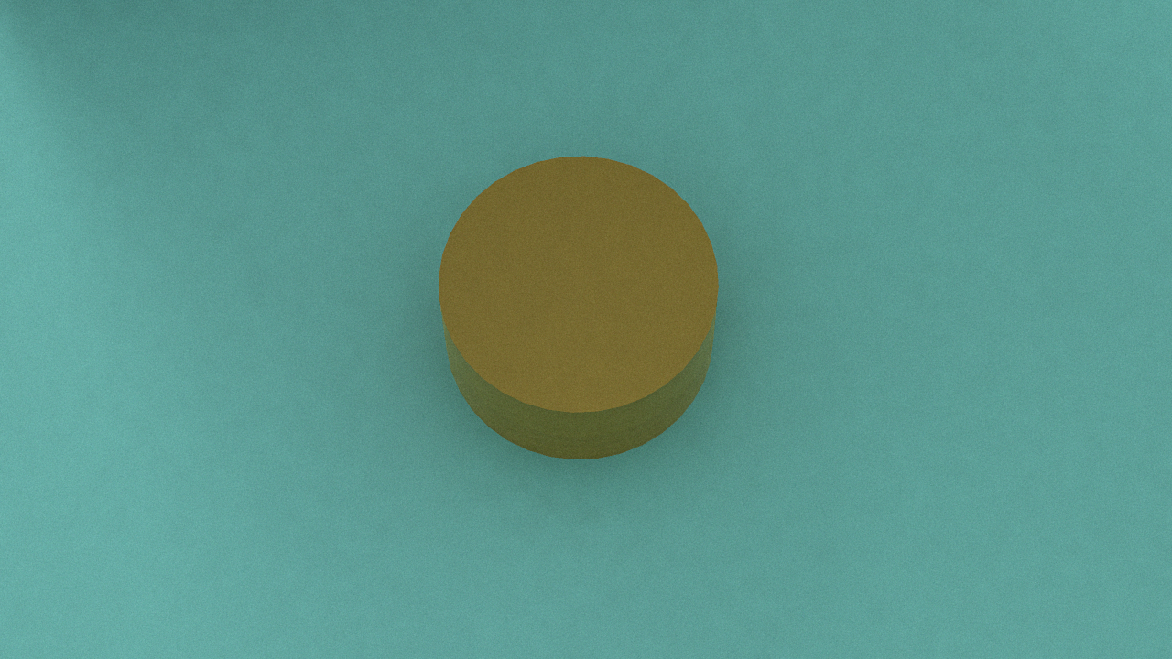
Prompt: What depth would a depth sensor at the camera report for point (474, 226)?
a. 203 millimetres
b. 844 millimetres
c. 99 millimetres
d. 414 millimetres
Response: d

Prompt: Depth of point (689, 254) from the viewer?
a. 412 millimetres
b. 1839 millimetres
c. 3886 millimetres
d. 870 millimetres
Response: a

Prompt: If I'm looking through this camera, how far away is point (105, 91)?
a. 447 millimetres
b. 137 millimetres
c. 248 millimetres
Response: a

